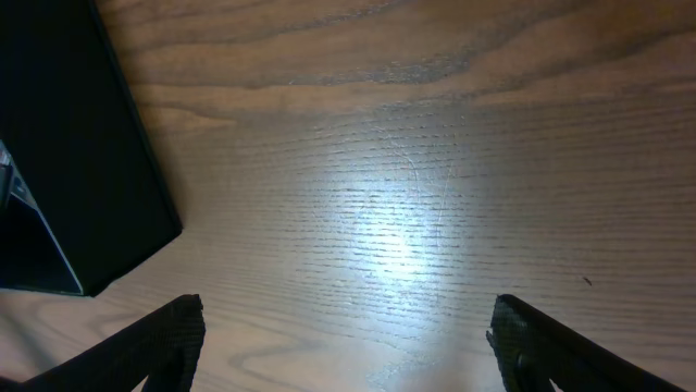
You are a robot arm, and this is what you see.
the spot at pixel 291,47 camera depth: 192 millimeters
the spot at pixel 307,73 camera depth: 195 millimeters
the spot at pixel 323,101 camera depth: 198 millimeters
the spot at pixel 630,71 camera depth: 147 millimeters
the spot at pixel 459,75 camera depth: 170 millimeters
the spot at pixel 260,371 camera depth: 324 millimeters
